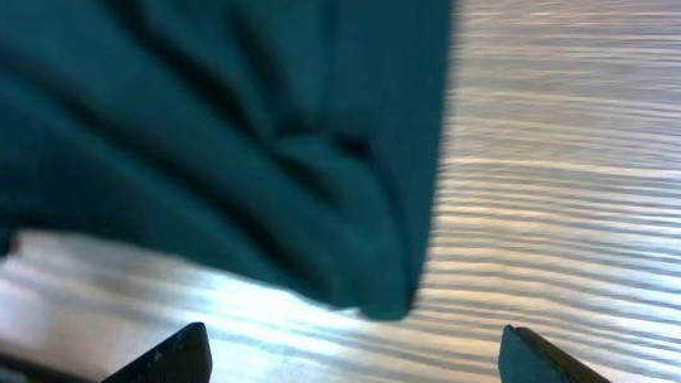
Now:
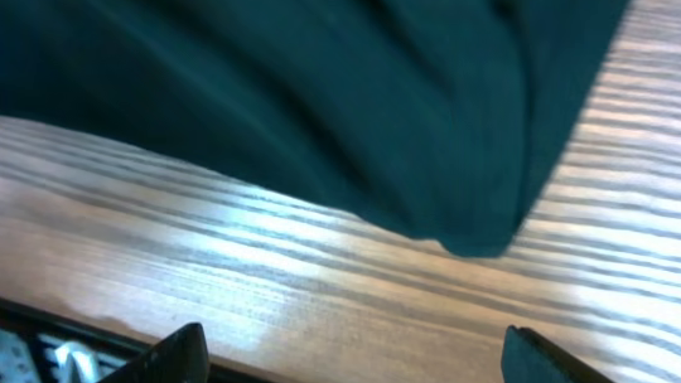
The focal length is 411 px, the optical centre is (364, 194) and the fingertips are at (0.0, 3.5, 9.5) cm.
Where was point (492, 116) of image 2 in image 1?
[371, 217]
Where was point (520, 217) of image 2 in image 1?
[412, 288]
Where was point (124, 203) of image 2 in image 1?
[142, 292]
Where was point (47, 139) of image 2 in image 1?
[82, 245]
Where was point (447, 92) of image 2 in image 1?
[334, 205]
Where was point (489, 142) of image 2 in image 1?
[374, 235]
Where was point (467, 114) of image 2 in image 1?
[353, 216]
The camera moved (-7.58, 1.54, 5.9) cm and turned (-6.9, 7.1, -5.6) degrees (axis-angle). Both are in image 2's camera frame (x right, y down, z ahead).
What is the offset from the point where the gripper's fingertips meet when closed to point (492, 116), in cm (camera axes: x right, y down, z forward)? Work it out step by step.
Match in image 1: (371, 217)
Lens distortion: small
Without the rotation = (371, 217) rotated by (6.9, -7.1, 5.6) degrees = (320, 166)
Parallax in x = 320 − 492 = -172 px
Pixels from centre = 320 − 364 = -44 px
Depth = (focal length × move right − pixels from centre × move ahead) ÷ parallax = (411 × (-7.58) − (-44) × 5.9) ÷ (-172) = (-3115.38 − (-259.6)) ÷ (-172) = -2855.78 ÷ (-172) = 16.6 cm
Right of the camera = (x − centre x) × depth ÷ focal length = (492 − 364) × 16.6 ÷ 411 = 5.2 cm
Down from the camera = (y − centre y) × depth ÷ focal length = (116 − 194) × 16.6 ÷ 411 = -3.2 cm
From the fingertips = (right, down, depth) − fingertips = (5.2, -3.2, 16.6) − (0.0, 3.5, 9.5) = (5.2, -6.7, 7.1) cm
Between the fingers? no
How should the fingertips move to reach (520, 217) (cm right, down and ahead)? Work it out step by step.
Match in image 1: (412, 288)
Lens distortion: small
Without the rotation = (412, 288) rotated by (6.9, -7.1, 5.6) degrees = (354, 238)
Parallax in x = 354 − 520 = -166 px
Pixels from centre = 354 − 364 = -10 px
Depth = (focal length × move right − pixels from centre × move ahead) ÷ parallax = (411 × (-7.58) − (-10) × 5.9) ÷ (-166) = (-3115.38 − (-59)) ÷ (-166) = -3056.38 ÷ (-166) = 18.4 cm
Right of the camera = (x − centre x) × depth ÷ focal length = (520 − 364) × 18.4 ÷ 411 = 7.0 cm
Down from the camera = (y − centre y) × depth ÷ focal length = (217 − 194) × 18.4 ÷ 411 = 1.0 cm
From the fingertips = (right, down, depth) − fingertips = (7.0, 1.0, 18.4) − (0.0, 3.5, 9.5) = (7.0, -2.5, 8.9) cm
Between the fingers? no
